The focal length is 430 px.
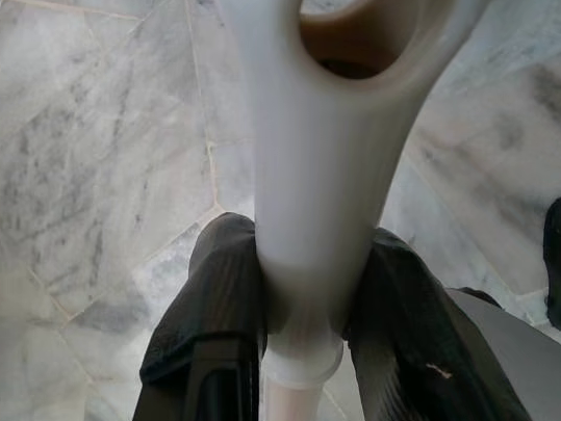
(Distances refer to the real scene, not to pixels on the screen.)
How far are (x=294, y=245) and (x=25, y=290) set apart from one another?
84.2cm

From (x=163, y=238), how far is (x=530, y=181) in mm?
579

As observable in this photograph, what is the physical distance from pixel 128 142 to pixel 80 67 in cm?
15.7

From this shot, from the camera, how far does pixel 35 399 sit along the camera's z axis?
767 mm

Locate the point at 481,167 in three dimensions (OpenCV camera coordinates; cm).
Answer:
(30.0, -6.4, 63.8)

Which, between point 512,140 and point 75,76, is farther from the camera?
point 75,76

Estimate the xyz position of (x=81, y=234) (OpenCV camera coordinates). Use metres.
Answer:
(-0.349, 0.042, 0.732)

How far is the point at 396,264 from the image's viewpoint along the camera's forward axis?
0.076 metres

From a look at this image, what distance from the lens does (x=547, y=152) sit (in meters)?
0.623

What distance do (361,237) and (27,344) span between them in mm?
877

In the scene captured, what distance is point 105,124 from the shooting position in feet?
2.344

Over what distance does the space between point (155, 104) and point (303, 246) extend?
0.689 meters

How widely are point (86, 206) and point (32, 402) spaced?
1.270ft

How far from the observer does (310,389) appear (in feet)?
0.386

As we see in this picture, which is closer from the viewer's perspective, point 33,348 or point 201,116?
point 201,116

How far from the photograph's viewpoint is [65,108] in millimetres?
723

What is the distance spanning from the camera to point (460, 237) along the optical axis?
0.646m

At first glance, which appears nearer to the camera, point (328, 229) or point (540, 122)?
point (328, 229)

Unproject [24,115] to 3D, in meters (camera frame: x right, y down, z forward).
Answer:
(-0.453, -0.168, 0.735)

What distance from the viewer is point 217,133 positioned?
2.251 feet

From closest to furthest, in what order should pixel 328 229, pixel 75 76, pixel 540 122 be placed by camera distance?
pixel 328 229
pixel 540 122
pixel 75 76

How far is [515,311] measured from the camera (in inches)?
25.13

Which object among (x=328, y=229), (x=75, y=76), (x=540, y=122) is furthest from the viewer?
(x=75, y=76)
